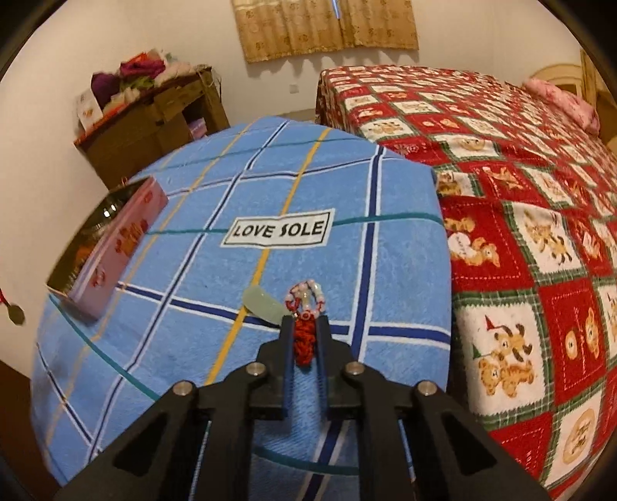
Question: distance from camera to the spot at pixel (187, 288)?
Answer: around 18cm

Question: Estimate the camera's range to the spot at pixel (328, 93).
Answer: around 76cm

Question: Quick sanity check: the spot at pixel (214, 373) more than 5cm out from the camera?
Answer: yes

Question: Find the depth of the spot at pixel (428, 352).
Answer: around 10cm

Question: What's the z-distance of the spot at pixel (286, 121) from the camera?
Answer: around 35cm

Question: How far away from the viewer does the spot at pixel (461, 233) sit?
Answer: around 16cm

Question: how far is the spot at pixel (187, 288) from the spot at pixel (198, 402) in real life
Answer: around 14cm

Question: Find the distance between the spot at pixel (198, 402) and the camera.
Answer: around 6cm

